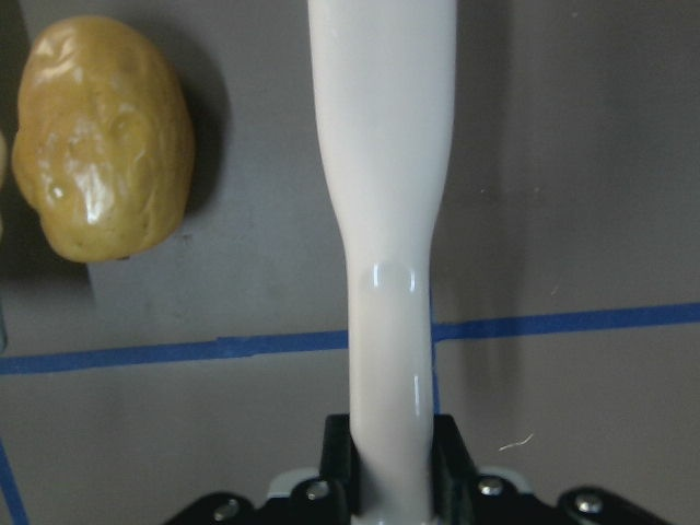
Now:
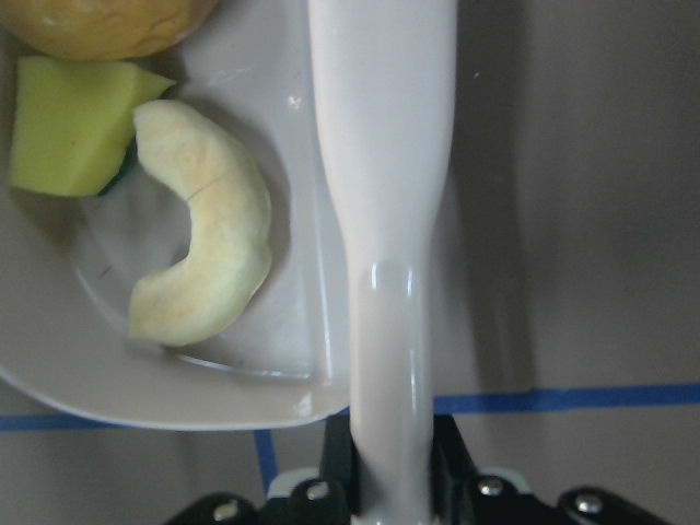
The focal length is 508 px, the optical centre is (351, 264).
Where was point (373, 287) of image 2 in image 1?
moved
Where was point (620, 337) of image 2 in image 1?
[296, 289]
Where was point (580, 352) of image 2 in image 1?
[263, 304]
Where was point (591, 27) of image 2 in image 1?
out of view
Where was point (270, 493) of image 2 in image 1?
on the gripper
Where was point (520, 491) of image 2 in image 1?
on the gripper
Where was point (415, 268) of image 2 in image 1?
moved
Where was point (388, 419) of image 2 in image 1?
moved
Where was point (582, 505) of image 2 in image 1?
on the gripper
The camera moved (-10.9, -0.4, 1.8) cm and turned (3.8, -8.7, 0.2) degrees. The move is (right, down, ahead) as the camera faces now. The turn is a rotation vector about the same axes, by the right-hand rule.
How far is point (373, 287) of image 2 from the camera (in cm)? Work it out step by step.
In image 1: it moved, so can't triangulate
Depth ≈ 14.5 cm
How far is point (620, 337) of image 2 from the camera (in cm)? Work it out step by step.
In image 1: (296, 289)
Lens distortion: small
Corrected for the turn = (296, 289) rotated by (-3.8, 8.7, -0.2) degrees = (373, 323)
Disparity in x = 373 − 620 = -247 px
Pixels from centre = 373 − 351 = 22 px
Depth = (focal length × move right − pixels from centre × move ahead) / disparity = (508 × (-10.9) − 22 × 1.8) / (-247) = (-5537.2 − 39.6) / (-247) = -5576.8 / (-247) = 22.6 cm
